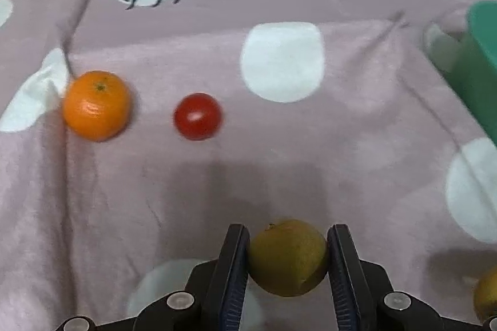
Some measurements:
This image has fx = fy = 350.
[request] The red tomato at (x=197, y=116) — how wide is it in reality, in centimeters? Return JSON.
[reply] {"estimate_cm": 3.1}
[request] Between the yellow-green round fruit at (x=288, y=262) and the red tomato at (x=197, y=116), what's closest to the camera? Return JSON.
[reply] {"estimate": "yellow-green round fruit"}
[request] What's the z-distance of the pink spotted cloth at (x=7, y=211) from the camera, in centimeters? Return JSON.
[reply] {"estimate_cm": 14.1}
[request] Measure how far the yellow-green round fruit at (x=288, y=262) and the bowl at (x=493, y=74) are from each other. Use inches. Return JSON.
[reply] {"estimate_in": 7.5}
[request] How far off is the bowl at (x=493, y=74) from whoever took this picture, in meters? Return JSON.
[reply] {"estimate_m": 0.206}
